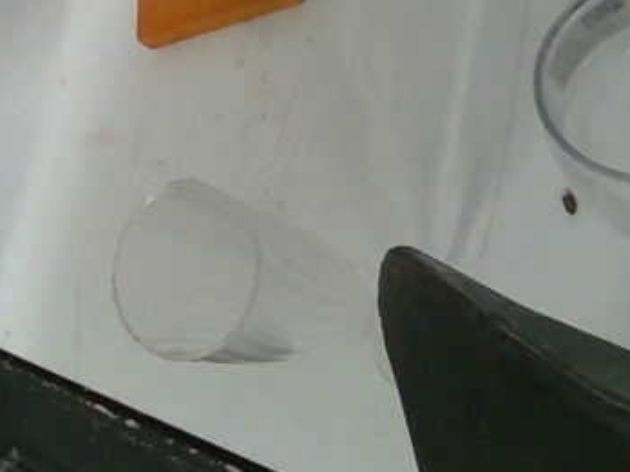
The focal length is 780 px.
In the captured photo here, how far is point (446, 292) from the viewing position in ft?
0.407

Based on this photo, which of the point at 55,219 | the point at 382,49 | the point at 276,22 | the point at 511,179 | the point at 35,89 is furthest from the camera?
the point at 35,89

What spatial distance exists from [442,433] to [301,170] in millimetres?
338

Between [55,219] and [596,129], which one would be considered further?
[55,219]

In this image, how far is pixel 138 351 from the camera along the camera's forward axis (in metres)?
0.483

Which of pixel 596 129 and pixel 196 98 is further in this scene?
pixel 196 98

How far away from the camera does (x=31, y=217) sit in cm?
55.3

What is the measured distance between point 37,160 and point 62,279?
4.00 inches

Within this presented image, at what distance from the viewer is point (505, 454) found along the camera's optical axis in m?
0.105

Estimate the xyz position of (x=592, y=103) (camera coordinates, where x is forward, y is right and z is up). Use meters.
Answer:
(0.192, 0.062, 0.031)

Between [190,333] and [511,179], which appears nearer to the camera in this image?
[190,333]

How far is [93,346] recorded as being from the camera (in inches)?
19.70

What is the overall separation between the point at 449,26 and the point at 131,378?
27.8 centimetres

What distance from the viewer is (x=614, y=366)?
98 mm

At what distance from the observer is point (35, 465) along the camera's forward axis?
0.498 metres

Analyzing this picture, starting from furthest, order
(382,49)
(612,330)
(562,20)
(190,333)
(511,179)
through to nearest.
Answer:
1. (382,49)
2. (511,179)
3. (612,330)
4. (190,333)
5. (562,20)

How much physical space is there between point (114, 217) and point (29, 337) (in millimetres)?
107

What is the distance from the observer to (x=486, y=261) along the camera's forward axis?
40.1cm

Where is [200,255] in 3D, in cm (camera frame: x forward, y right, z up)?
(23.0, -3.4, -0.6)

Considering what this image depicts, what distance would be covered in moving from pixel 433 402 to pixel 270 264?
97mm

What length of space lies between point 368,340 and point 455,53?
0.517 feet

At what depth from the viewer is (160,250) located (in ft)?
0.776

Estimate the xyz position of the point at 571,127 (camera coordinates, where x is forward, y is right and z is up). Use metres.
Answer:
(0.188, 0.056, 0.025)
